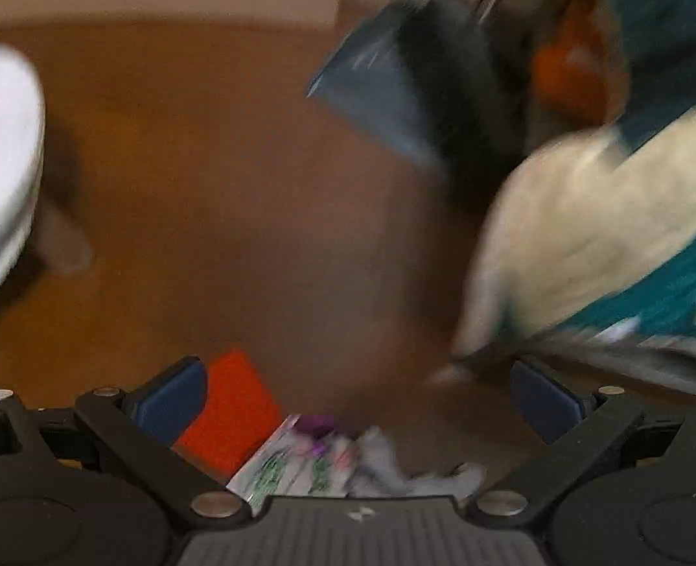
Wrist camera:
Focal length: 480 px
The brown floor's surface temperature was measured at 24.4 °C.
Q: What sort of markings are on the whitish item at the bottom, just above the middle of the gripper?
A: It has a printed design with patches of green, purple and pink on a pale background.
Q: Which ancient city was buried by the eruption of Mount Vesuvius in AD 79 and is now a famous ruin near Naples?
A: Pompeii
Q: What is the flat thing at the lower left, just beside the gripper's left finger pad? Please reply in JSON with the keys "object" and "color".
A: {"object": "flat sheet, possibly paper or cloth", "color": "red-orange"}
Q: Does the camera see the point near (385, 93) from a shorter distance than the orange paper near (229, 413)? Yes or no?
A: no
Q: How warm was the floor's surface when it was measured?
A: The floor's surface was measured at 24.4 °C.
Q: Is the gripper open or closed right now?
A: The gripper is open, with a wide gap between its two blue-padded fingers.
